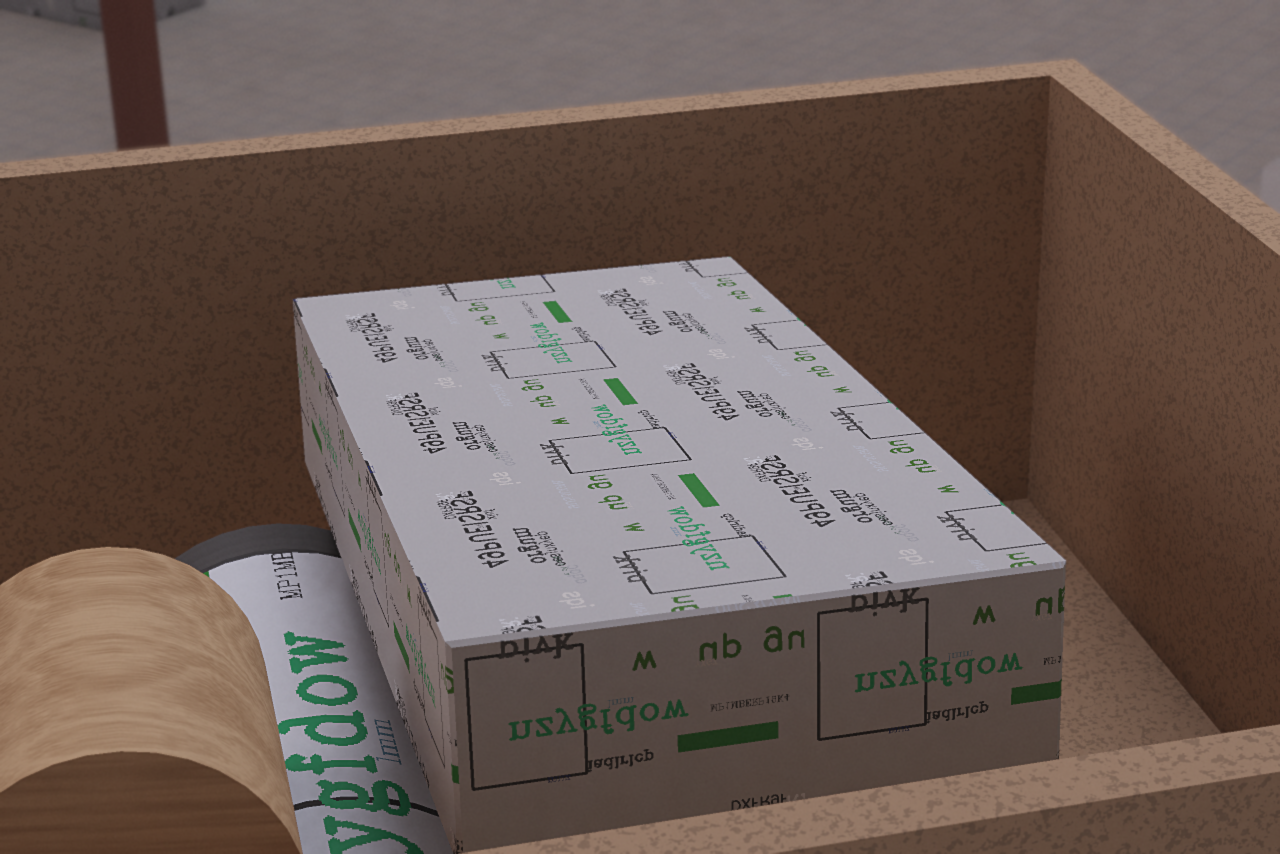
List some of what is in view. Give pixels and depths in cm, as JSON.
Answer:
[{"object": "box", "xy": [662, 554], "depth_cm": 39.3}]

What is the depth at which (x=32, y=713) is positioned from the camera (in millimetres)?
349

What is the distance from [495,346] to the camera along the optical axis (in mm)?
498

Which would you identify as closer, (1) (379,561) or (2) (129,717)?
(2) (129,717)

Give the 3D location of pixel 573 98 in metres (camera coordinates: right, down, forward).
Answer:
(-0.092, -0.455, 3.410)

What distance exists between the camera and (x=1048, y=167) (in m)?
0.61

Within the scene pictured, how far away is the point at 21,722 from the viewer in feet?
1.14

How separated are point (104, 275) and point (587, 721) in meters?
0.24

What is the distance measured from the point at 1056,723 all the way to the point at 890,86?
241 millimetres

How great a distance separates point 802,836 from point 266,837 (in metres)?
0.08

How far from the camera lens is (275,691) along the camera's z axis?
44.2 cm

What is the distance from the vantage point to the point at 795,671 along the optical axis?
1.244 feet

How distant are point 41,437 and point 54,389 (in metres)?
0.01

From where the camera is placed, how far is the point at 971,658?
0.39 metres

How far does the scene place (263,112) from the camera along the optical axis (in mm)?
3384

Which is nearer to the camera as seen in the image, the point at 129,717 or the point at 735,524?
the point at 129,717

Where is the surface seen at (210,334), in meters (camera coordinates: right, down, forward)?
(-0.101, -0.022, 0.580)

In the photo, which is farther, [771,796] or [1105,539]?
[1105,539]
